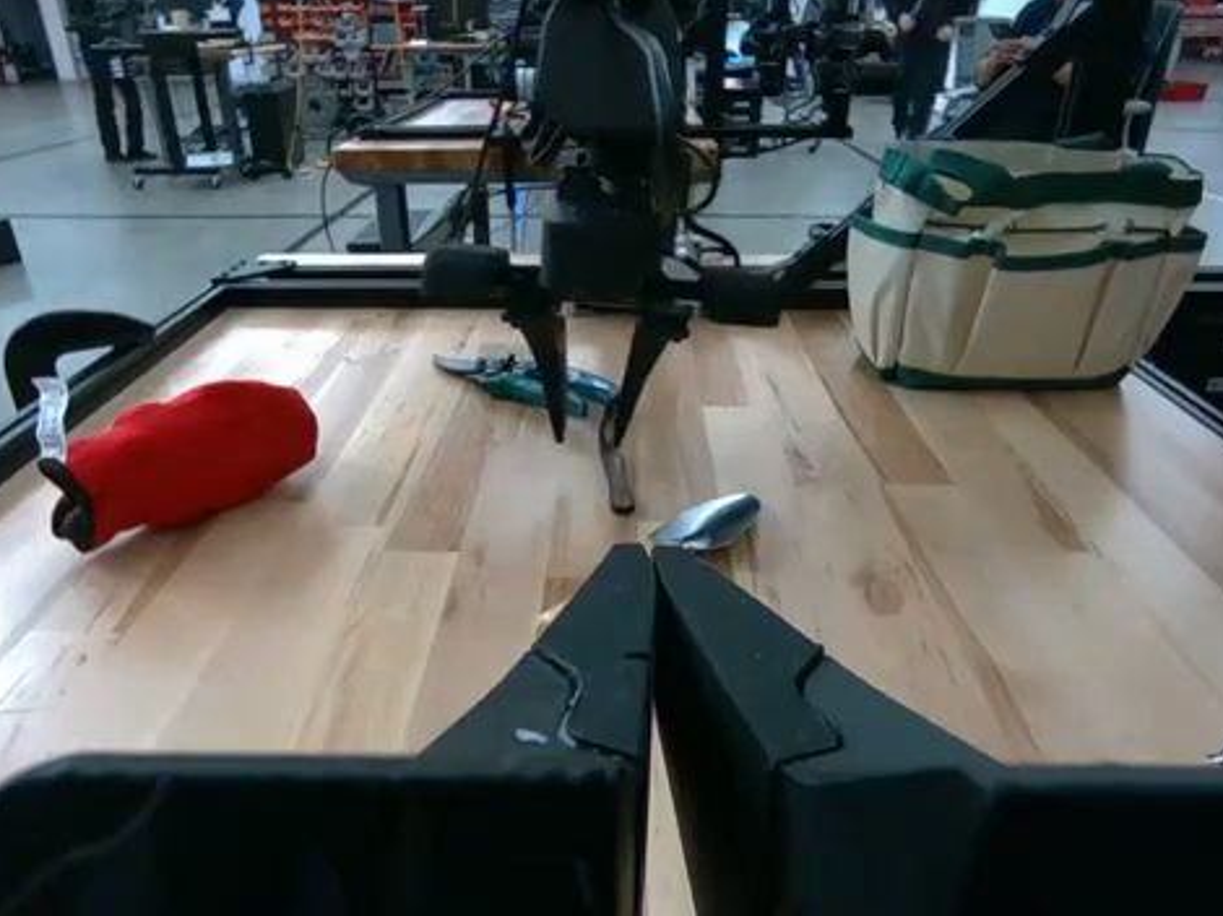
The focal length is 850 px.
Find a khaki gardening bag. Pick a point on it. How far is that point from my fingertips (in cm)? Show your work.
Where the fingertips would meet: at (656, 604), depth ≈ 11.0 cm
Khaki gardening bag: at (1016, 269), depth ≈ 52.6 cm
Ahead = object depth - fingertip depth = 52.6 - 11.0 = 41.6 cm
Right of the fingertips ≈ 26.5 cm
Down from the fingertips ≈ -13.7 cm
Straight-line distance = sqrt(ahead^2 + right^2 + down^2) = sqrt(41.6^2 + 26.5^2 + (-13.7)^2) = 51.2 cm
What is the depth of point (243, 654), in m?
0.35
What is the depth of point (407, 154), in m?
1.59
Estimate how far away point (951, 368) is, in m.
0.57
